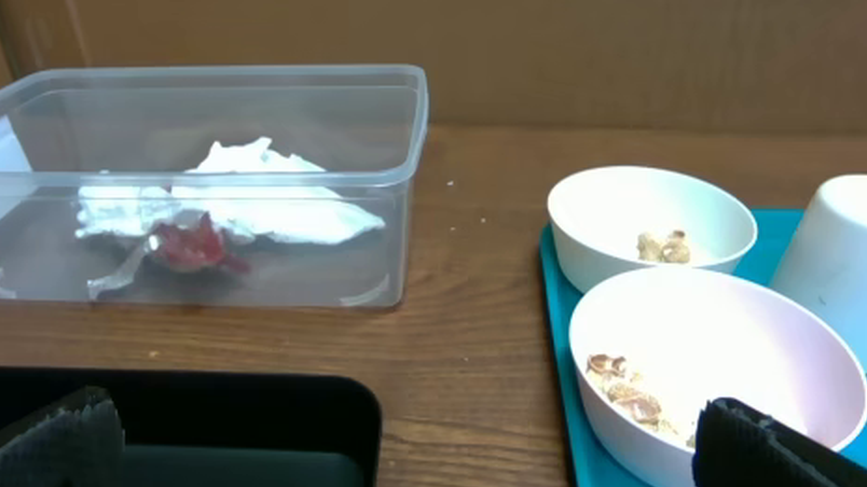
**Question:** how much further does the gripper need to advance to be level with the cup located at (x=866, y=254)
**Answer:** Around 0.184m.

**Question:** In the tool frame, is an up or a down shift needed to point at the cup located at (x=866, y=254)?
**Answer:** Down.

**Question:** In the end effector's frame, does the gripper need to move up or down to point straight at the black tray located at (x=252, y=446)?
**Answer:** Down.

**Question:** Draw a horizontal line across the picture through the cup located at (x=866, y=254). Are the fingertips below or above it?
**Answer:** Below.

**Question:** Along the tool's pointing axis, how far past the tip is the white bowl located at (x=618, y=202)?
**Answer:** Around 0.312m.

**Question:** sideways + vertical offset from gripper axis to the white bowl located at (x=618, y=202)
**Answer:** Right 0.145m and down 0.111m.

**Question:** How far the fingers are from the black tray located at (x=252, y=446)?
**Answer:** Around 0.216m.

